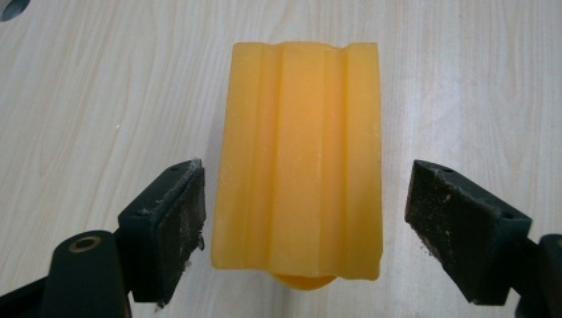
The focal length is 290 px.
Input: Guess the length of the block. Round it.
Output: 12 centimeters.
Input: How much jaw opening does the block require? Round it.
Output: 7 centimeters.
